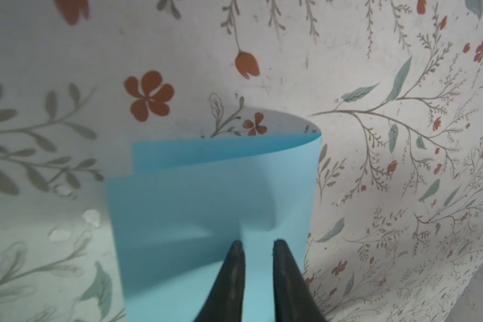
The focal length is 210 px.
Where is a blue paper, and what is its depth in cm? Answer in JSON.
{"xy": [207, 193], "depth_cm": 9.6}
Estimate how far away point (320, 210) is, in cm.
14.4
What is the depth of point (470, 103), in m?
0.185
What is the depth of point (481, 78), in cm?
17.9
